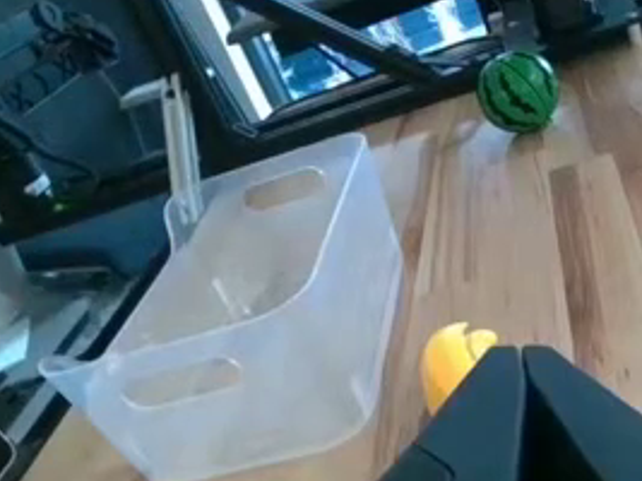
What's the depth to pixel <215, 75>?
I'd say 30.9 inches.
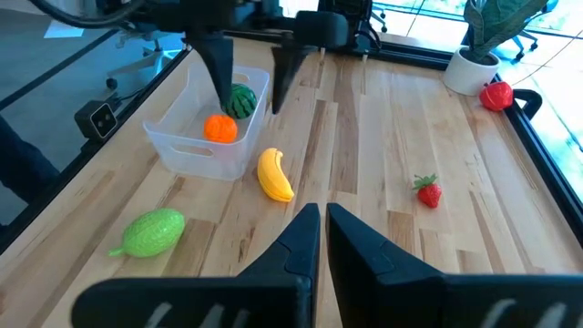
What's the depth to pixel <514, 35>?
I'd say 23.7 inches.
